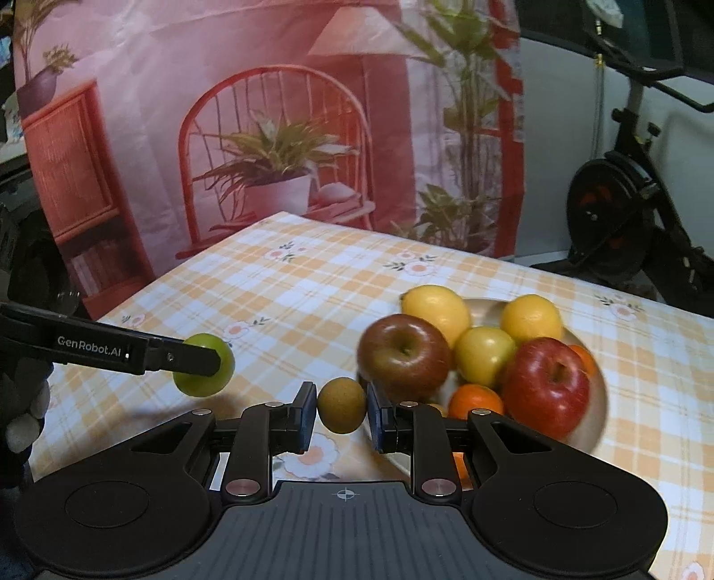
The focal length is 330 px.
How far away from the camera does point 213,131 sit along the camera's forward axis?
0.54m

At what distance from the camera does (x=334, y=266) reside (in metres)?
0.43

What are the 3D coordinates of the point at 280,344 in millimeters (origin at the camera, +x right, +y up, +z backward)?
(-60, -31, -316)

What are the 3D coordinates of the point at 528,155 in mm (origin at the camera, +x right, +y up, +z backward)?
(731, 618, -1054)

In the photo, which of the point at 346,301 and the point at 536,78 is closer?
the point at 346,301

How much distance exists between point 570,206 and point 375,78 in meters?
1.02

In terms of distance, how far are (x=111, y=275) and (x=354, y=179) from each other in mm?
582

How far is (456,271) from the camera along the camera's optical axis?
1.275 feet

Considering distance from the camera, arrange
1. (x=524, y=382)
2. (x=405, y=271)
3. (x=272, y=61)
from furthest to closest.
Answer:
(x=272, y=61)
(x=405, y=271)
(x=524, y=382)

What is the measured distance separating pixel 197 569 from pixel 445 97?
2.828ft

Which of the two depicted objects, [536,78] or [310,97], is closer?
[310,97]

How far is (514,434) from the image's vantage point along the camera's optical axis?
0.249 ft

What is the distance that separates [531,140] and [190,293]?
1.29m

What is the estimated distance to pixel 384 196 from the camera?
75.1cm

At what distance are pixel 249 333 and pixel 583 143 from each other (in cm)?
155.0

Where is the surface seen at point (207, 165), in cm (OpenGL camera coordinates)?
(-26.6, 29.1, -57.7)

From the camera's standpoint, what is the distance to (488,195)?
82.1 cm

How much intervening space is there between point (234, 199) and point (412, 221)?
0.43m

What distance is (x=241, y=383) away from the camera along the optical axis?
0.28 metres

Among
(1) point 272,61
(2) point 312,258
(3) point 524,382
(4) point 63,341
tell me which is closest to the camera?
(4) point 63,341

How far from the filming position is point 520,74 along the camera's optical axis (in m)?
0.64

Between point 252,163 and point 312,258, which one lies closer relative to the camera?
point 312,258

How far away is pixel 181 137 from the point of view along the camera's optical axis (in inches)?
20.68
